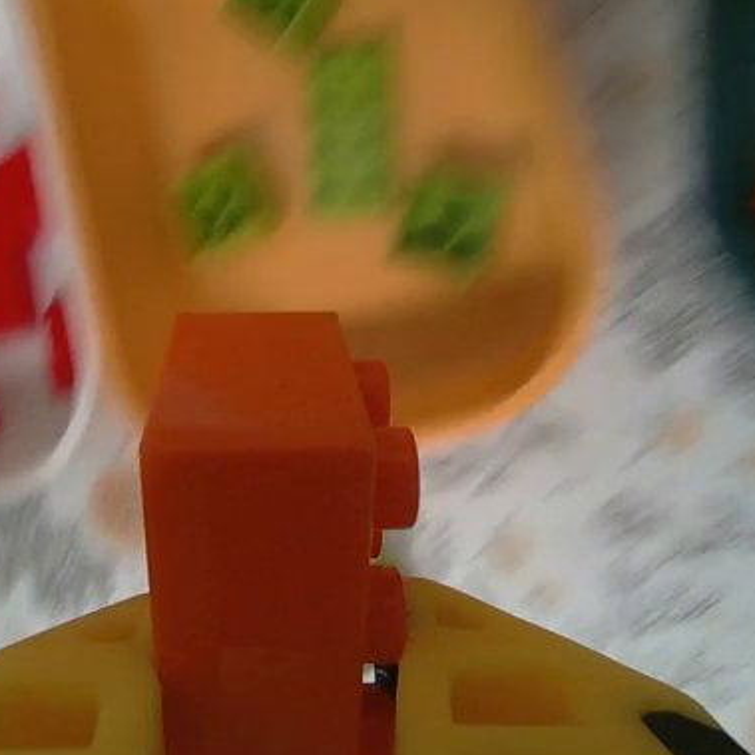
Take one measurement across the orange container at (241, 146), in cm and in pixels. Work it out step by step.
Physical size ≈ 17.8 cm
Edge pixels: (68, 182), (563, 80)
Size in the image = √((563 − 68)² + (182 − 80)²) = 505 px
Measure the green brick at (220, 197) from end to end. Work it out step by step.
Physical size ≈ 3.7 cm
Edge pixels: (177, 212), (264, 183)
Size in the image = √((264 − 177)² + (212 − 183)²) = 92 px
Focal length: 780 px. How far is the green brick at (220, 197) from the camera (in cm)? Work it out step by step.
Depth = focal length × physical size / size in the image = 780 × 3.7 / 92 = 31.4 cm
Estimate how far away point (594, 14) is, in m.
0.266
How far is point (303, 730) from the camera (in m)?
0.068
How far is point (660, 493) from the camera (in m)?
0.255
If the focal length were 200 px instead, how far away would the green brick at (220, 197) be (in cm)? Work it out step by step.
Depth = focal length × physical size / size in the image = 200 × 3.7 / 92 = 8.0 cm
